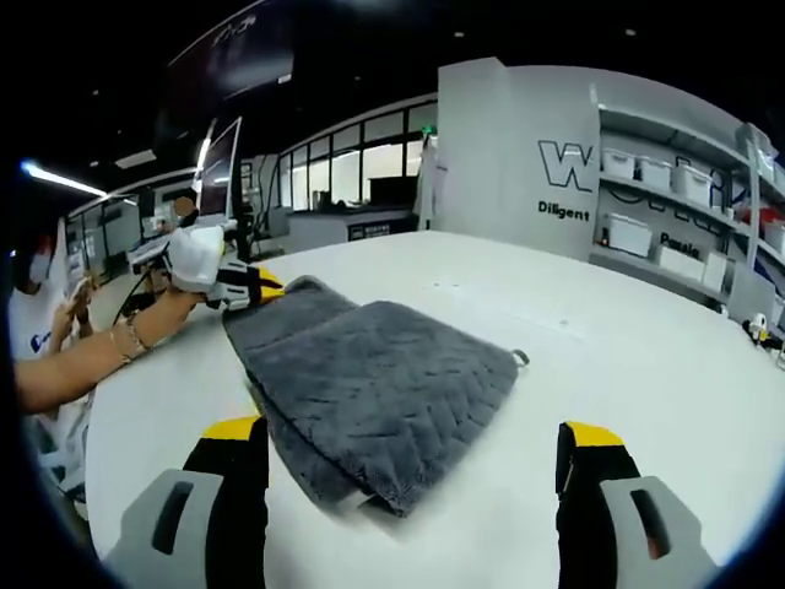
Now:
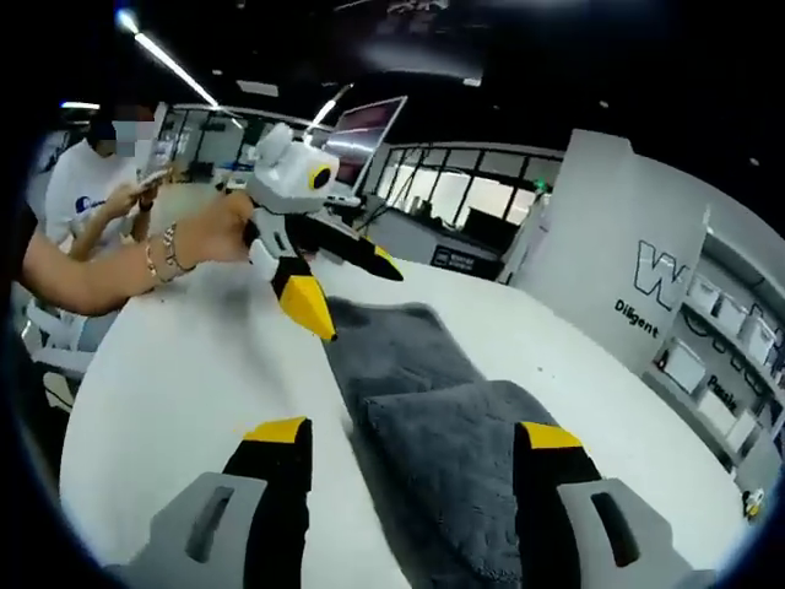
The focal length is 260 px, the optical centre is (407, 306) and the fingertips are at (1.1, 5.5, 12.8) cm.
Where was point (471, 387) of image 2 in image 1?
[341, 317]
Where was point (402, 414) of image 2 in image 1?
[268, 355]
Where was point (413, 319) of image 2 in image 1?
[298, 292]
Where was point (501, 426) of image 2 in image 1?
[362, 336]
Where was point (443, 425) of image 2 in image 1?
[301, 351]
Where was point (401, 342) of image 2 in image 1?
[286, 313]
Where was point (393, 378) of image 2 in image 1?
[279, 340]
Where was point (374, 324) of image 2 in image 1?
[264, 309]
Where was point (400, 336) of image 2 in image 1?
[285, 309]
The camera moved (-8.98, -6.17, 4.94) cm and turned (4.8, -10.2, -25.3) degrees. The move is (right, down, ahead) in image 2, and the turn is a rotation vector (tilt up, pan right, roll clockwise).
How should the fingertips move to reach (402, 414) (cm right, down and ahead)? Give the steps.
Match in image 1: (268, 355)
Lens distortion: too large to triangulate
Depth by eye: about 16.3 cm
Right of the camera: about -0.3 cm
Down from the camera: about 7.2 cm
Offset = (right, down, depth) - fingertips = (-0.3, 7.2, 16.3) - (1.1, 5.5, 12.8) = (-1.4, 1.7, 3.5) cm
Between the fingers? no
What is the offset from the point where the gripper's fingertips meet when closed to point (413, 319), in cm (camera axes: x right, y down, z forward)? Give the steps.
Match in image 1: (298, 292)
Lens distortion: too large to triangulate
Depth by eye: about 36.8 cm
Right of the camera = (x - centre x) * depth / focal length = (413 - 407) * 36.8 / 260 = 0.8 cm
Down from the camera = (y - centre y) * depth / focal length = (319 - 306) * 36.8 / 260 = 1.8 cm
Offset = (right, down, depth) - fingertips = (0.8, 1.8, 36.8) - (1.1, 5.5, 12.8) = (-0.3, -3.7, 24.0) cm
Between the fingers? no
